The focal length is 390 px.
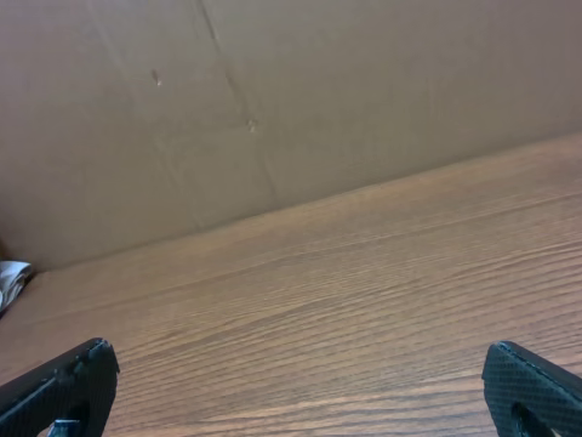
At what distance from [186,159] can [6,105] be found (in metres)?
0.27

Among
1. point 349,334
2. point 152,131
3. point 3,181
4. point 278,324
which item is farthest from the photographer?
point 3,181

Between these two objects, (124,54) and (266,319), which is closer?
(266,319)

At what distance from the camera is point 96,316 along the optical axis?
1.750 feet

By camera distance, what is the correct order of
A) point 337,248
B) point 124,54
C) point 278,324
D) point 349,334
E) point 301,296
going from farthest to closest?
point 124,54
point 337,248
point 301,296
point 278,324
point 349,334

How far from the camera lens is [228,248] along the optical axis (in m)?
0.59

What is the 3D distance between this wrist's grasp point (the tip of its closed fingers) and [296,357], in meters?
0.27

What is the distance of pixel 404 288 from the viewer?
0.39 meters

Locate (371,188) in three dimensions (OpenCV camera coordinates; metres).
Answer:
(0.126, -0.046, 0.610)

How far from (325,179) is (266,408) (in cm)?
39.4

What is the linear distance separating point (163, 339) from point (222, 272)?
0.394 feet

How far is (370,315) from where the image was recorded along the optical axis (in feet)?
1.20

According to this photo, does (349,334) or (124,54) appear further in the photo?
(124,54)

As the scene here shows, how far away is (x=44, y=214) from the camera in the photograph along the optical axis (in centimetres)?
67.5

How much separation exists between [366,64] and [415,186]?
0.612 ft

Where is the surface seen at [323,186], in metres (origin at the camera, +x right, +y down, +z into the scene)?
(0.053, -0.052, 0.641)

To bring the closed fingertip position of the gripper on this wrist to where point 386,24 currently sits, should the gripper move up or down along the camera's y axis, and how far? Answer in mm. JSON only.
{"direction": "up", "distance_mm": 296}

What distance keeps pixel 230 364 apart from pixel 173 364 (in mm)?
67

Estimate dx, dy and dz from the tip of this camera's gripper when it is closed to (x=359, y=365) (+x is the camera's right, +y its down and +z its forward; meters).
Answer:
(0.054, 0.086, 0.224)

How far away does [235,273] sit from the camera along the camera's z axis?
51.4cm

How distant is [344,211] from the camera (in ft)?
1.87

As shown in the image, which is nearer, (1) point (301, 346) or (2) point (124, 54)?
(1) point (301, 346)

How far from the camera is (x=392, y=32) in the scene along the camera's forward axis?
0.53 m

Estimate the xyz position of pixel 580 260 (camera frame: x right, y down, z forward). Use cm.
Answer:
(25.6, 3.7, 34.0)

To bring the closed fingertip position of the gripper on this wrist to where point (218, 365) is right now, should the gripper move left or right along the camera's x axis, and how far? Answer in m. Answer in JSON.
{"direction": "left", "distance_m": 0.070}

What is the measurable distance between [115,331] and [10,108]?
0.38 metres

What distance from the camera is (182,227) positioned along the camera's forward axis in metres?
0.68
